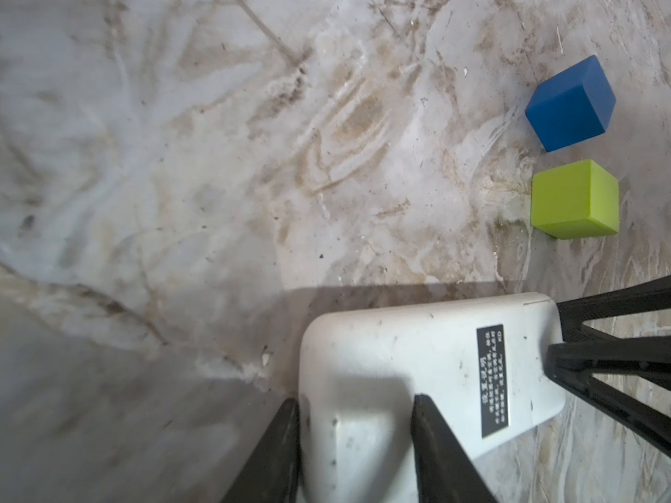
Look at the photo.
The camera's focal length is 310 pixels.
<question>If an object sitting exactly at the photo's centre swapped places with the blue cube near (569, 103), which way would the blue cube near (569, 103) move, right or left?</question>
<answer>Left.</answer>
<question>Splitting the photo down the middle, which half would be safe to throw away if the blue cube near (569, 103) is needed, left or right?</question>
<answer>Left.</answer>
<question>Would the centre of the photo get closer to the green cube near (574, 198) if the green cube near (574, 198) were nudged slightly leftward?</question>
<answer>Yes.</answer>
